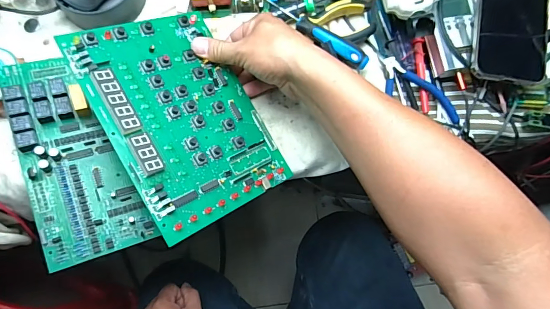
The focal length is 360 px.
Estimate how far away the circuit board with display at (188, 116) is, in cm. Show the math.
Edge pixels: (98, 27), (210, 224)
Actual span ~ 22.8 cm
Span in the image = sqrt((210 - 98)**2 + (224 - 27)**2) = 227 px
Depth = focal length * actual span / span in the image = 360 * 22.8 / 227 = 36.2 cm
